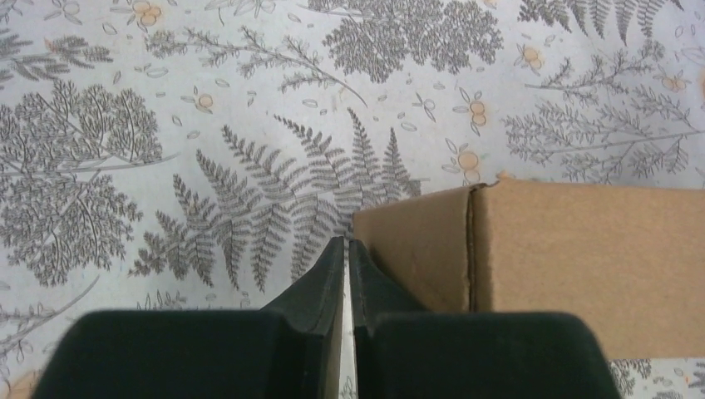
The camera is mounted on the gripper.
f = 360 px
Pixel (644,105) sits 9.6 inches from the camera.
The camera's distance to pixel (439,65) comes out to 9.0 inches.
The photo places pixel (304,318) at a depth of 2.9 inches.
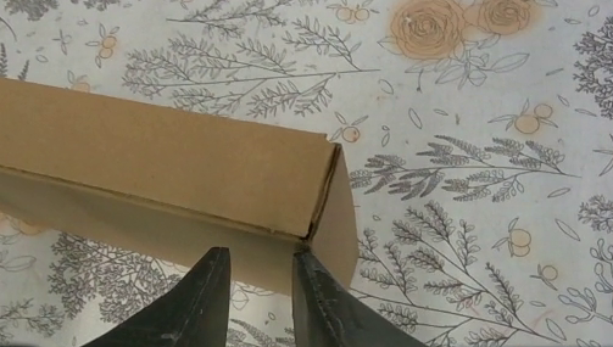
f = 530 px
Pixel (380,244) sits 10.6 inches from the camera.
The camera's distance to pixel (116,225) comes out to 8.0 inches.
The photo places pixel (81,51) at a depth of 13.2 inches.
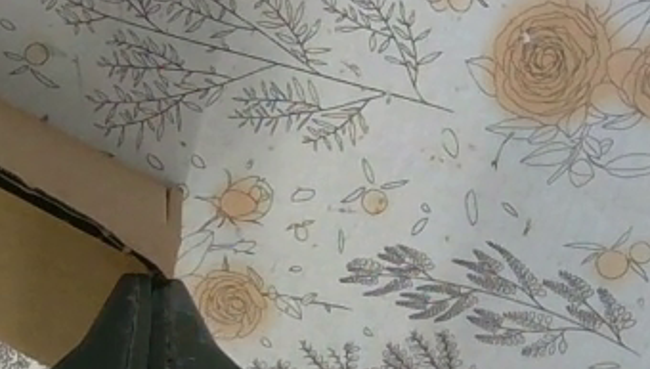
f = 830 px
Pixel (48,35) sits 11.1 inches from the camera.
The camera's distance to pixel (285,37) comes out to 11.6 inches.
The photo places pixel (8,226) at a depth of 6.2 inches.
